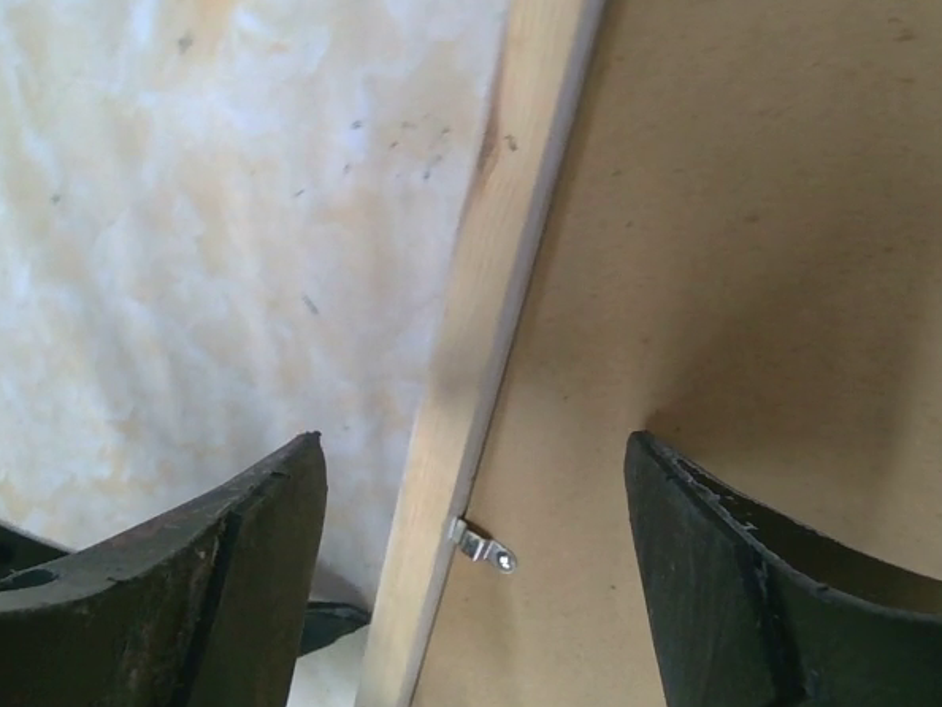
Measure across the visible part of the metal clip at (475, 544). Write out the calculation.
Physical size ≈ 2.0 cm
Edges: (452, 530), (515, 570)
Apparent size = sqrt((515 - 452)^2 + (570 - 530)^2) = 75 px
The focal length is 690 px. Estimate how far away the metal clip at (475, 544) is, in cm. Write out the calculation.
Distance from the camera = focal length * physical size / apparent size = 690 * 2.0 / 75 = 18.4 cm
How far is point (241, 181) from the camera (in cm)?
20.3
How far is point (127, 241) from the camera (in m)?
0.24
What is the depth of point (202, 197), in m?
0.21
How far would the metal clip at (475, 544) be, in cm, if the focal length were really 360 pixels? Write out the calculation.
Distance from the camera = focal length * physical size / apparent size = 360 * 2.0 / 75 = 9.6 cm
